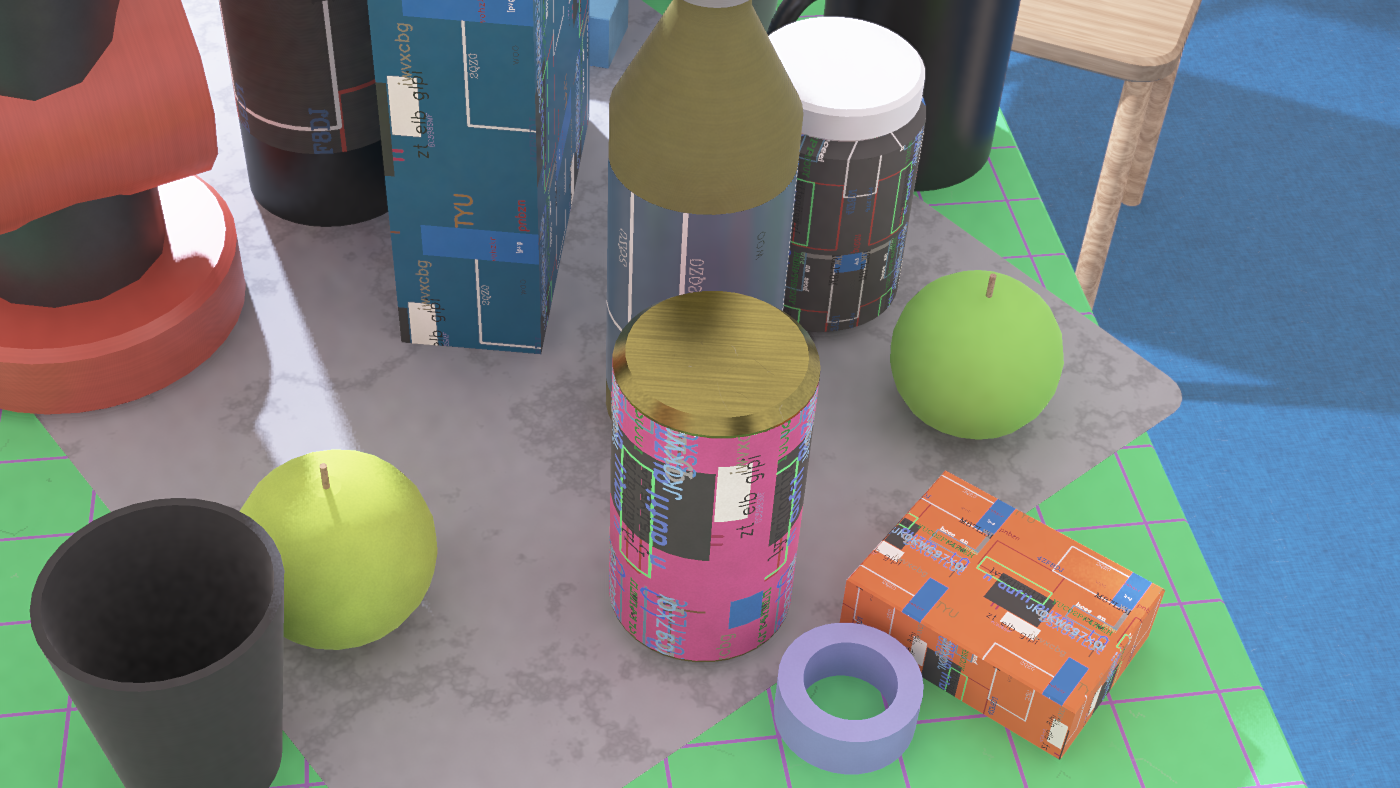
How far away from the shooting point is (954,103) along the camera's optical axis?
79.0 cm

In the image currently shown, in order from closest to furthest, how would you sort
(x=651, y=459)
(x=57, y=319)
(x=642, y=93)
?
(x=651, y=459) < (x=642, y=93) < (x=57, y=319)

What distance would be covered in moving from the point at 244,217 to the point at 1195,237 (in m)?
1.71

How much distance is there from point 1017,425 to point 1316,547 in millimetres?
1347

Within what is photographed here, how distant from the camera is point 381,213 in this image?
791 millimetres

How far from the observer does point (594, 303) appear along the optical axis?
757 millimetres

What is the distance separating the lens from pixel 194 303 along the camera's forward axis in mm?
698

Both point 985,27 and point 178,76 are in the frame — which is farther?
point 985,27

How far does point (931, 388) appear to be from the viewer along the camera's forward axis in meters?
0.68

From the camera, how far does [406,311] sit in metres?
0.72

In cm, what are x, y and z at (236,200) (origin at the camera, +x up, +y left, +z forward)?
(8.6, 20.7, 79.5)

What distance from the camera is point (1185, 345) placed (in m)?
2.13

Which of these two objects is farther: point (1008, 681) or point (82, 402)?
point (82, 402)

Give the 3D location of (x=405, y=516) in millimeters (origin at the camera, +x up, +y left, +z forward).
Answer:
(-41, 99, 597)

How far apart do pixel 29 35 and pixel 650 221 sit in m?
0.21

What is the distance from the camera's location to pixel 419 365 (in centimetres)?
72.6

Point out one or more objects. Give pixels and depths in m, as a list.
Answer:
- box (1004, 611): 0.613 m
- jar (850, 167): 0.682 m

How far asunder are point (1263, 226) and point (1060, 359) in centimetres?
172.8
